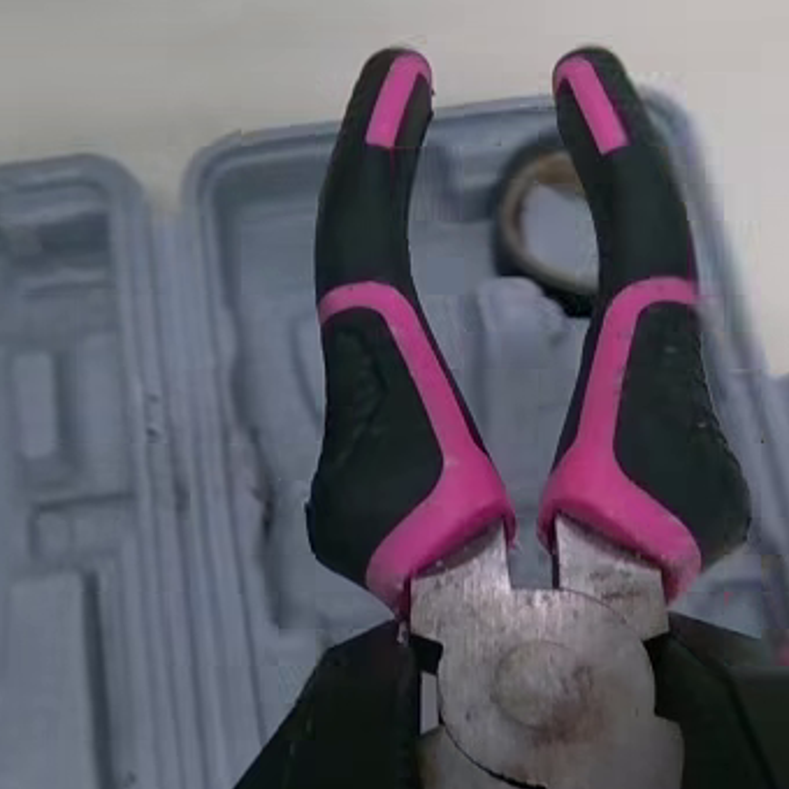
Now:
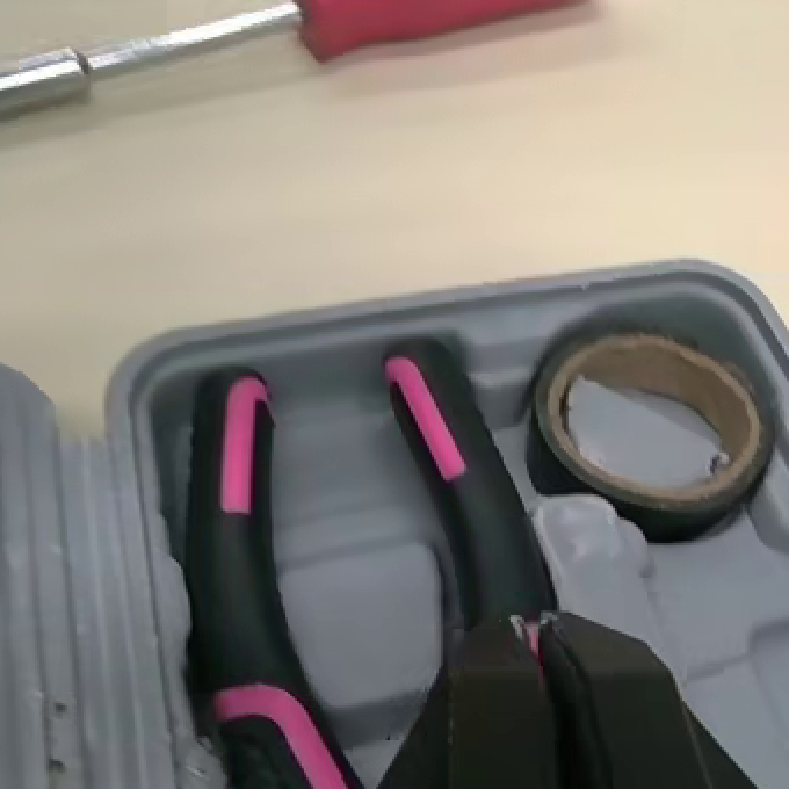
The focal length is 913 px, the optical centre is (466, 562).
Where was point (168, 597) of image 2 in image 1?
[222, 334]
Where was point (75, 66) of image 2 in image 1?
out of view
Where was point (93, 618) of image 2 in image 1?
[174, 344]
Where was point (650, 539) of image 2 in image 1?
[569, 313]
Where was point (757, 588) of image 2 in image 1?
hidden
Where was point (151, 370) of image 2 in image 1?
[214, 166]
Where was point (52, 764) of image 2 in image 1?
[150, 433]
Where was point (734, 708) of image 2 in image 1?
hidden
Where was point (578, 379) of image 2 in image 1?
[534, 184]
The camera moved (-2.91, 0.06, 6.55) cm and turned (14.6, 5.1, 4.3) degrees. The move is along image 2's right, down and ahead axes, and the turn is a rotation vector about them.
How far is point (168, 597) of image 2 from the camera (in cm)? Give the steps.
Same point in image 1: (222, 334)
Lens distortion: small
With the camera's turn undone = (222, 334) rotated by (-14.6, -5.1, -4.3) degrees = (133, 590)
Disparity in x = 133 - 168 = -35 px
Pixels from centre = 133 - 466 = -333 px
Depth = (focal length · move right - pixels from centre · move ahead) / disparity = (913 · (-2.91) - (-333) · 6.55) / (-35) = (-2656.83 - (-2181.15)) / (-35) = -475.68 / (-35) = 13.6 cm
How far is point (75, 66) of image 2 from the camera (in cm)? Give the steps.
Same point in image 1: out of view, so can't triangulate
Depth by eye ≈ 20.3 cm
